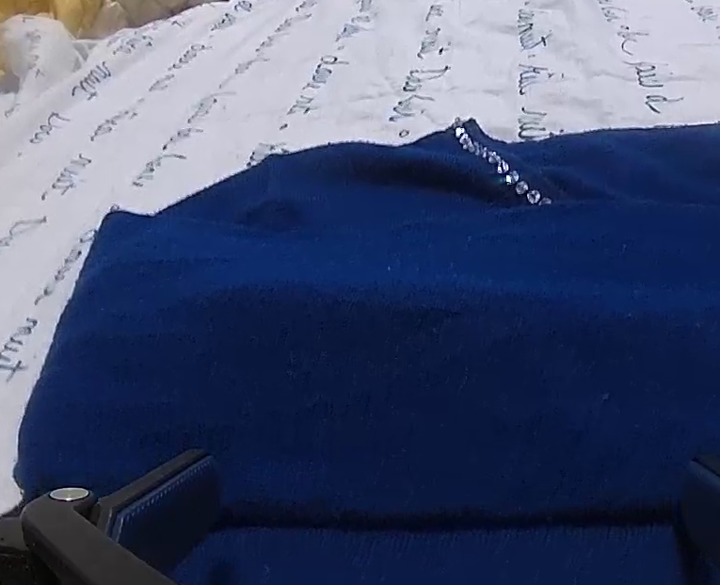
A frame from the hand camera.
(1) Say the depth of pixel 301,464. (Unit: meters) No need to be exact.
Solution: Approx. 0.17 meters
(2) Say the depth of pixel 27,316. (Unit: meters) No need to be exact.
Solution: Approx. 0.27 meters
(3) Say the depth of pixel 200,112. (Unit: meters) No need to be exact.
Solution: Approx. 0.41 meters
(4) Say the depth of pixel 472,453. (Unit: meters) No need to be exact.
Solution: Approx. 0.16 meters
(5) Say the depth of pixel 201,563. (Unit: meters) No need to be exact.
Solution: Approx. 0.16 meters
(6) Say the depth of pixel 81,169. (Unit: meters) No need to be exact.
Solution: Approx. 0.39 meters
